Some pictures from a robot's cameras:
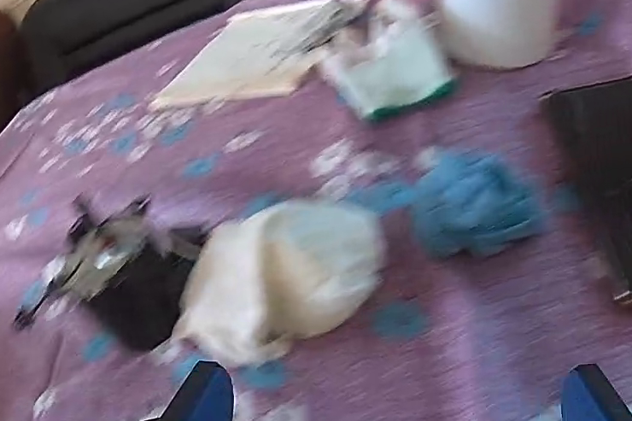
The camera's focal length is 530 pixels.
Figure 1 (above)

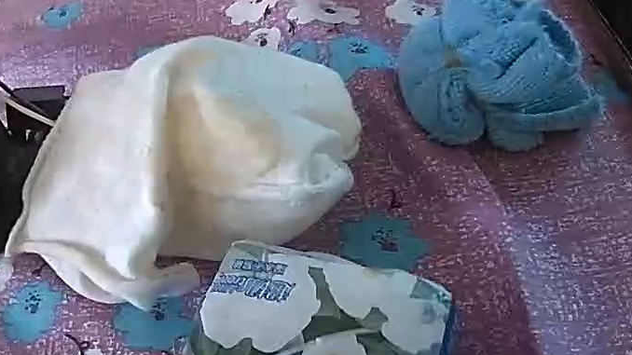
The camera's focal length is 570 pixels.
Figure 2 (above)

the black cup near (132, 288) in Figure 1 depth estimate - 23.5 cm
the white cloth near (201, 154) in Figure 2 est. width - 5.5 cm
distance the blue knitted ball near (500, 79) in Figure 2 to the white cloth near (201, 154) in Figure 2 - 8.1 cm
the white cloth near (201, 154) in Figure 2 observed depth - 13.4 cm
